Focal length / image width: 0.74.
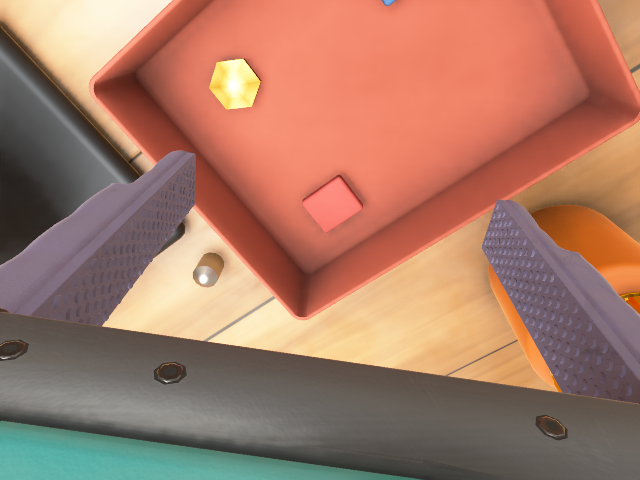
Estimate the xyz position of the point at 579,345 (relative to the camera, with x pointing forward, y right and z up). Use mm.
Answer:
(129, 70, -29)

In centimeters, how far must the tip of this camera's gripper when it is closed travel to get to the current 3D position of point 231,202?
12.1

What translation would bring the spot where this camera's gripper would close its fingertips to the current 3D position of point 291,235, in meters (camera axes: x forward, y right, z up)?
(0.127, -0.030, -0.013)

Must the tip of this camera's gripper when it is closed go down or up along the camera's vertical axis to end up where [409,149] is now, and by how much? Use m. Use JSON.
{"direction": "up", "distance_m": 0.041}

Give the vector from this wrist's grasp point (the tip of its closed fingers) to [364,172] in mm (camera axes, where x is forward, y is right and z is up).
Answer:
(104, 19, 28)

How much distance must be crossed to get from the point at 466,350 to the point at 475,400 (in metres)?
0.320

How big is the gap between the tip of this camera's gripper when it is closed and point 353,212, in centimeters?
10.9

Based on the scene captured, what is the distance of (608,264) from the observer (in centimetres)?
24.4

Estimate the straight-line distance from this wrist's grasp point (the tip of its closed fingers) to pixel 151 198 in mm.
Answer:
83

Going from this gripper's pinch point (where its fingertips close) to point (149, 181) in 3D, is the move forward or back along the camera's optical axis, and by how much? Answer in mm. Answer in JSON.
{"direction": "back", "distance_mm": 43}

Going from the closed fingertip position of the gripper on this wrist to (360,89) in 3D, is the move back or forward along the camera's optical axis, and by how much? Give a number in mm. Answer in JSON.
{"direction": "forward", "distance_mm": 81}

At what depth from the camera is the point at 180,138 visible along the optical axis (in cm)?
29.6

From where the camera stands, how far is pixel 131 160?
0.320 metres

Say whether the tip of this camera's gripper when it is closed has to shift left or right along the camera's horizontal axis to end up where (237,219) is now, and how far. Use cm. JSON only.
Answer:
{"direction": "left", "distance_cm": 6.2}

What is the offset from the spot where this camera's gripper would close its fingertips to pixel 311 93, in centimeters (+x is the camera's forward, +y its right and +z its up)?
(8.4, -1.5, 7.3)

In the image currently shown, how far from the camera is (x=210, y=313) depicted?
0.372 meters

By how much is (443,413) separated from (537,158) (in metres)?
0.230

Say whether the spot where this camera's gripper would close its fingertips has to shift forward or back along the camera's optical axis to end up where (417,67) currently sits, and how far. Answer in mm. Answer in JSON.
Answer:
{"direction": "forward", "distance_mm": 74}

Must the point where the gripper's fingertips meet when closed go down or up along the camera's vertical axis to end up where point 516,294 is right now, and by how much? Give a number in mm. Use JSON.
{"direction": "down", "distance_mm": 36}

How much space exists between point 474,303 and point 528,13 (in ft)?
0.644
